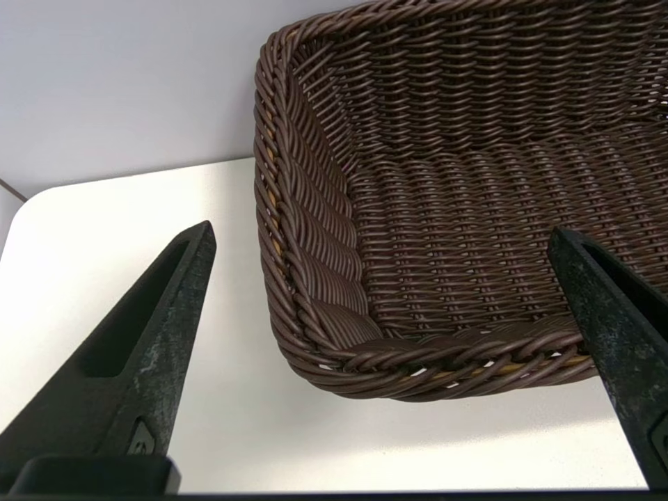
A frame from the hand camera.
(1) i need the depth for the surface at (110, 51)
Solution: The distance between the lens and the surface at (110, 51) is 25.6 centimeters.
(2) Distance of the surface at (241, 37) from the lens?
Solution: The camera is separated from the surface at (241, 37) by 25.6 centimeters.
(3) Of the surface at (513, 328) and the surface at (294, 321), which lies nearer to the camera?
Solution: Between the surface at (513, 328) and the surface at (294, 321), the one more in the foreground is the surface at (294, 321).
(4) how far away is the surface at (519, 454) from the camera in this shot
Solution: The distance from the camera to the surface at (519, 454) comes out to 22.7 centimeters.
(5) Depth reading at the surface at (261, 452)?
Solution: The depth of the surface at (261, 452) is 24.4 centimeters.
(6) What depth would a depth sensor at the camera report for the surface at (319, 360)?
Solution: The surface at (319, 360) appears at a camera distance of 16.2 centimeters.
